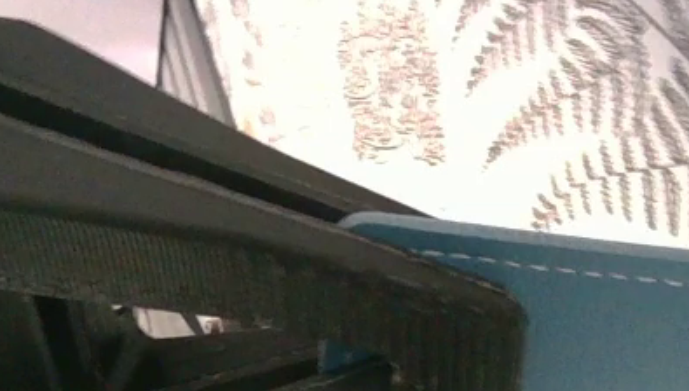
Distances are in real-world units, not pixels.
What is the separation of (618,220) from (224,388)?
80 mm

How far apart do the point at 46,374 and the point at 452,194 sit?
0.398 feet

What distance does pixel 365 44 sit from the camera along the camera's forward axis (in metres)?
0.23

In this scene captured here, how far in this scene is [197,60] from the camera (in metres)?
0.43

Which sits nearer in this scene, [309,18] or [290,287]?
[290,287]

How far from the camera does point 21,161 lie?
7.3 cm

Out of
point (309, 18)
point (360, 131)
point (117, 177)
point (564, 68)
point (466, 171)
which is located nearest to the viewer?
point (117, 177)

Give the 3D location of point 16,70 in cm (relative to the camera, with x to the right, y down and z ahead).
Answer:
(-3.9, -1.5, 9.0)

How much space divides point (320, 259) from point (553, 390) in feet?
0.11

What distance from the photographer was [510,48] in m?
0.17

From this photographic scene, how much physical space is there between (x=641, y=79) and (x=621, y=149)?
0.041 ft

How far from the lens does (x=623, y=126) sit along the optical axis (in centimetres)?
13.6

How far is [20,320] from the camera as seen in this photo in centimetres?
8.5

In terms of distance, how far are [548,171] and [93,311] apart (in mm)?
95

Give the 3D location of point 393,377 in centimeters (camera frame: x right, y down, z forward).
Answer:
(0.6, 2.1, 8.5)

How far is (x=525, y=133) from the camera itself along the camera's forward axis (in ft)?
0.53

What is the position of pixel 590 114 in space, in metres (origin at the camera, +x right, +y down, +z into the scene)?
(0.046, -0.015, 0.144)

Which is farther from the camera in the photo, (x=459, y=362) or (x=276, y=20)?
(x=276, y=20)

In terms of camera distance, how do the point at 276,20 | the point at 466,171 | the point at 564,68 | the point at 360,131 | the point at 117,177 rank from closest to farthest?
the point at 117,177, the point at 564,68, the point at 466,171, the point at 360,131, the point at 276,20

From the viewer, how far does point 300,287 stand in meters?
0.08

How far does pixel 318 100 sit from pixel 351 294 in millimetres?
198

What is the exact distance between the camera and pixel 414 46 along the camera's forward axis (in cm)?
20.5

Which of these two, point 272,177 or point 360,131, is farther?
point 360,131
